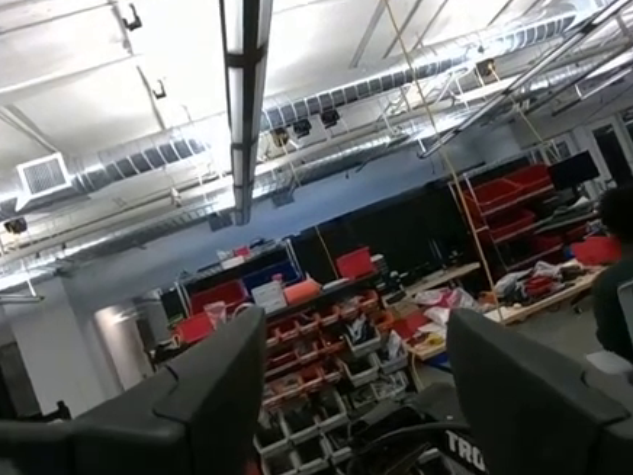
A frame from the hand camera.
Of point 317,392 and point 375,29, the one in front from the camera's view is point 317,392.
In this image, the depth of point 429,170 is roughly 5.22 m.
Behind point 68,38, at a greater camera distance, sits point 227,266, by 1.66 m.
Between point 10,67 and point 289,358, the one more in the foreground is point 289,358.
